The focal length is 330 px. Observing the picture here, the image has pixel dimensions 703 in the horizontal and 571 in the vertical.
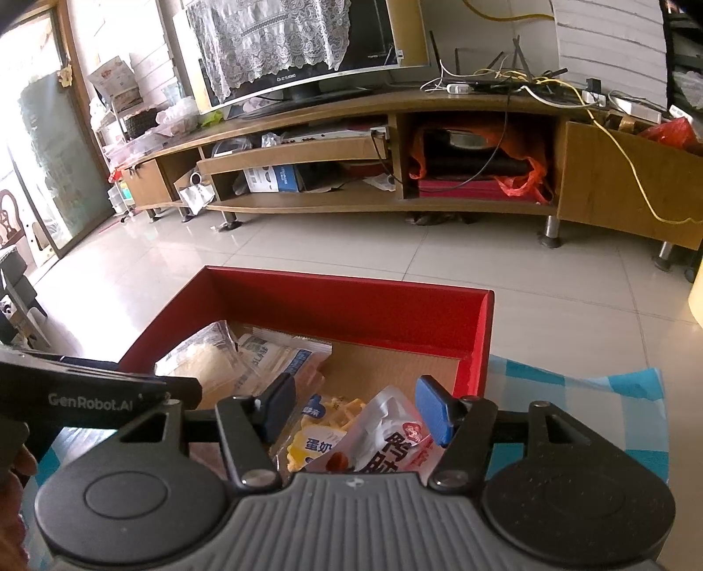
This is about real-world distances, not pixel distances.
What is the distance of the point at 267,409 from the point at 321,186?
3.224 ft

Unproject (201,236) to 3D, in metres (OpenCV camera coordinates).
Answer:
(-0.631, -0.287, 1.233)

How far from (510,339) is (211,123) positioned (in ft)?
4.930

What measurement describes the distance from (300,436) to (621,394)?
266 mm

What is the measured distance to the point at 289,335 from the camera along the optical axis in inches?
11.84

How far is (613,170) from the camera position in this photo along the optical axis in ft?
1.613

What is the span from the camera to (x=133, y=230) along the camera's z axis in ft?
5.248

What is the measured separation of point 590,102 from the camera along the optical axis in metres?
0.518

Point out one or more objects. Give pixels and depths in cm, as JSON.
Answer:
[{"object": "cloth", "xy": [571, 395], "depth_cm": 21.7}, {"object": "waffle pack", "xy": [325, 422], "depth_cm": 20.9}]

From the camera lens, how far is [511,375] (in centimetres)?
25.0

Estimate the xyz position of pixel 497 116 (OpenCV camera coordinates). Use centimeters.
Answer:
(34.8, -46.1, 64.9)

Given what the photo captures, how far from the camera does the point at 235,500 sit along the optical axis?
0.050 meters

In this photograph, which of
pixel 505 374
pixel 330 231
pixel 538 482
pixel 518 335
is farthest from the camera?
pixel 330 231

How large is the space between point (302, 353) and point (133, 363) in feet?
0.524

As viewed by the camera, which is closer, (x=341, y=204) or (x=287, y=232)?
(x=341, y=204)

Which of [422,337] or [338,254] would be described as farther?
[338,254]

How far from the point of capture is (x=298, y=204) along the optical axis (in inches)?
37.40

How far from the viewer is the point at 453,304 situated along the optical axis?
24.2 centimetres
